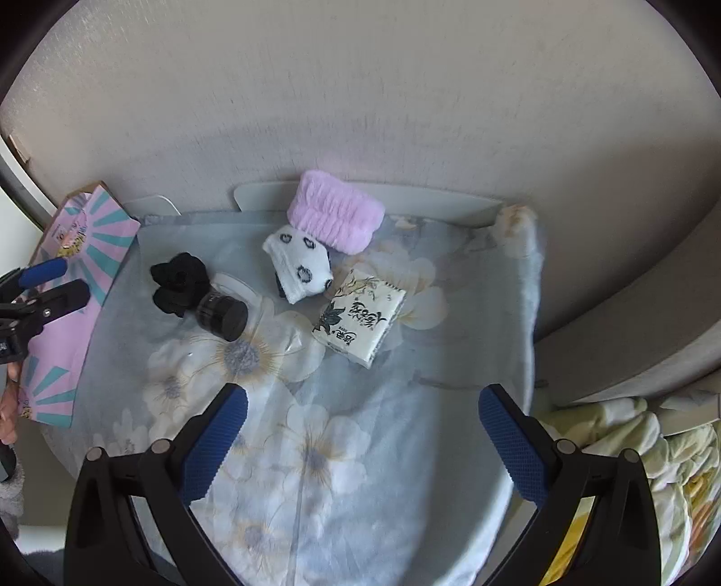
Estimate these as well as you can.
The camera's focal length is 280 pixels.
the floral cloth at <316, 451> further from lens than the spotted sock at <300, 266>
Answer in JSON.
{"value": false}

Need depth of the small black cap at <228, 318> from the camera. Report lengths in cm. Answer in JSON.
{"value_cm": 19.2}

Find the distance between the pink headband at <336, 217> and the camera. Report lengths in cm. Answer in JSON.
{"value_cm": 19.7}

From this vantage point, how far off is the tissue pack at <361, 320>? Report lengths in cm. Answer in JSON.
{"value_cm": 18.3}

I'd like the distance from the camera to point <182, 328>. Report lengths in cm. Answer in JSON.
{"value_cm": 21.0}

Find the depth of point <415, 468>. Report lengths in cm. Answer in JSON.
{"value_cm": 15.9}

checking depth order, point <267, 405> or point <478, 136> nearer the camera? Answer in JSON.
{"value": "point <478, 136>"}

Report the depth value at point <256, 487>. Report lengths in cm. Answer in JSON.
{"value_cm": 15.7}

